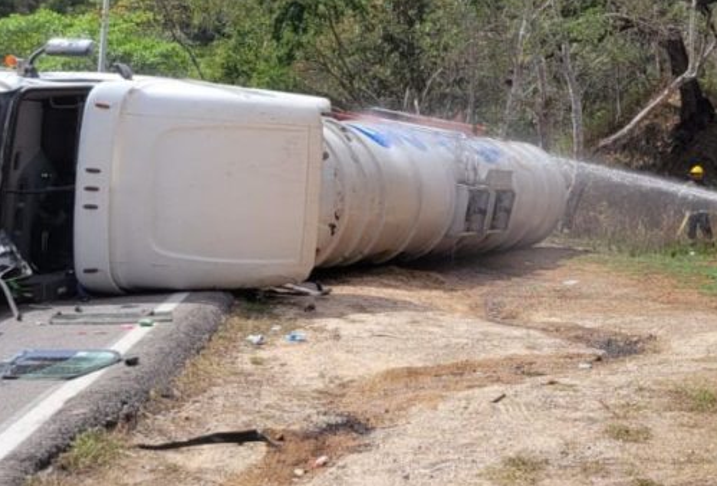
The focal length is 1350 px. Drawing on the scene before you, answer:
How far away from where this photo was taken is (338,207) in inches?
521

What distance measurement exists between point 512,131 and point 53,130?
17.4 metres

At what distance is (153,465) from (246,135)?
5.65 metres

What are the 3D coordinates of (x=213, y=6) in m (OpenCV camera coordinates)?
(-3.02, -4.91, 28.08)

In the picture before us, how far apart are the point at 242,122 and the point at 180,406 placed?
4.50 m

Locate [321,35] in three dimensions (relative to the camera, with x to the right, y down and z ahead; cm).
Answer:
(-85, -467, 3058)

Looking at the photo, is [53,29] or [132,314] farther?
[53,29]

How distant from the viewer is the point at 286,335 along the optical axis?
9878 mm

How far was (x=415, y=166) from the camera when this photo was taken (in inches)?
605

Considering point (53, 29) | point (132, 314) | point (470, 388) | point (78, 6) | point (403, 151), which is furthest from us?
point (78, 6)

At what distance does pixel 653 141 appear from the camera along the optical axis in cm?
3344

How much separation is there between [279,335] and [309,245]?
190cm

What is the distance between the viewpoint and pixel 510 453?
6.10 metres

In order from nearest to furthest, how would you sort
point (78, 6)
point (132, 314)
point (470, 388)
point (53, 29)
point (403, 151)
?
point (470, 388)
point (132, 314)
point (403, 151)
point (53, 29)
point (78, 6)

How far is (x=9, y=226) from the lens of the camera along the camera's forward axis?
11055 millimetres

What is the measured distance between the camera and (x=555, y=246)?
21856 mm

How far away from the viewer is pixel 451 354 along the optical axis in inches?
369

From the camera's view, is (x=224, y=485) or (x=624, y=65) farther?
(x=624, y=65)

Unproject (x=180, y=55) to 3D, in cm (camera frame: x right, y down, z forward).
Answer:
(-472, -498, 3573)

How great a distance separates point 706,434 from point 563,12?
21888 mm

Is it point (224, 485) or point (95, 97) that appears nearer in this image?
point (224, 485)

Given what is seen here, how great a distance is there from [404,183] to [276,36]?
14733mm

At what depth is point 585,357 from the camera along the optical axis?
9.46 meters
